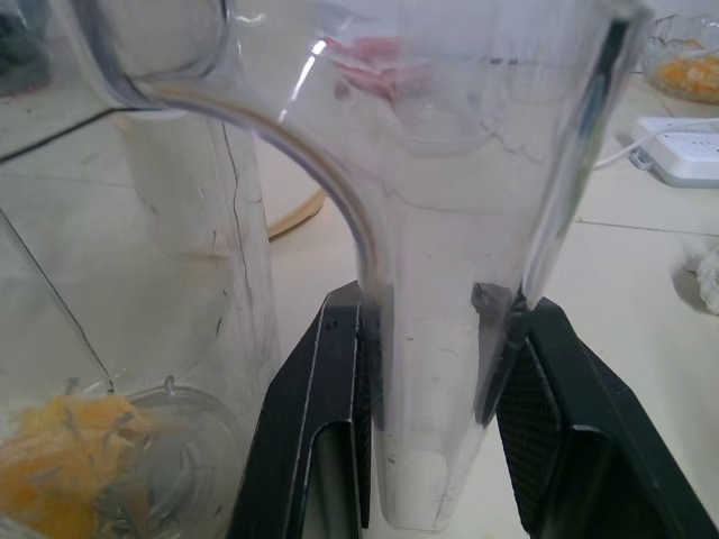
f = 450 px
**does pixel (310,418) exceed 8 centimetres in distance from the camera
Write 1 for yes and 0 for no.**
0

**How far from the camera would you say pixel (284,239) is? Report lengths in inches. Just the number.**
9.7

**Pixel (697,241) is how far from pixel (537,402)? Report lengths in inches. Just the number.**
12.3

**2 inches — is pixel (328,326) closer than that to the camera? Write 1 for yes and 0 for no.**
0

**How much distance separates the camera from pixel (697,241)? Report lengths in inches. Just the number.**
11.6

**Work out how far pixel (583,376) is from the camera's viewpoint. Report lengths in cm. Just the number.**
6.2

